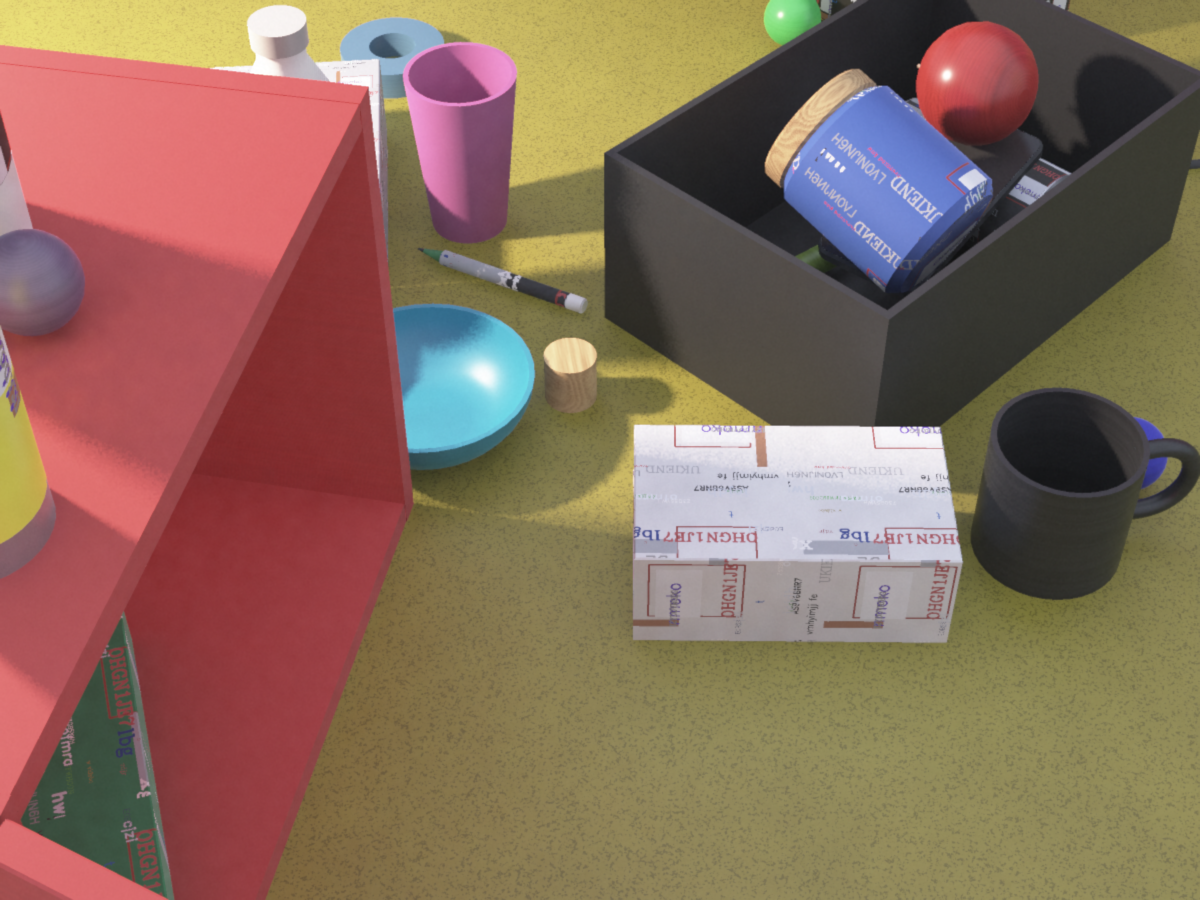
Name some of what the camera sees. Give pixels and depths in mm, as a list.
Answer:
- cylinder (570,375): 1039 mm
- cup (464,135): 1101 mm

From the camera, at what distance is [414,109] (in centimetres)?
110.3

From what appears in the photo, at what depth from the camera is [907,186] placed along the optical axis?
3.238 ft

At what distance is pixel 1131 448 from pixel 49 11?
0.848m

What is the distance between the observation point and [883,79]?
1205mm

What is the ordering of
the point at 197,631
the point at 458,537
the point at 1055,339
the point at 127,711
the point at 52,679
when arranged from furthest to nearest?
the point at 1055,339, the point at 458,537, the point at 197,631, the point at 127,711, the point at 52,679

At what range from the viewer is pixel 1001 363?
106.9 centimetres

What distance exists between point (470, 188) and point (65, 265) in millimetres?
471

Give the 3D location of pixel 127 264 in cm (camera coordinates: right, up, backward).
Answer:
(-18.6, 7.3, -73.6)

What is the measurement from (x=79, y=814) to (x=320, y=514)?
0.229 metres

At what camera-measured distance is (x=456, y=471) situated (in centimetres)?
102.7

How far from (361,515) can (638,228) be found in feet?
0.737

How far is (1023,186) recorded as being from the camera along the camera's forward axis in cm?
109.9

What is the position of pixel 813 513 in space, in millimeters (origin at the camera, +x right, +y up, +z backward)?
(105, -31, -919)

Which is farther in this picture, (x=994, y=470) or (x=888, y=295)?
(x=888, y=295)

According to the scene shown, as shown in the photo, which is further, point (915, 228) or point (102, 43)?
point (102, 43)

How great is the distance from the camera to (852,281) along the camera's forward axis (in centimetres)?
113.6

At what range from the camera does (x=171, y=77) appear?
2.714 ft
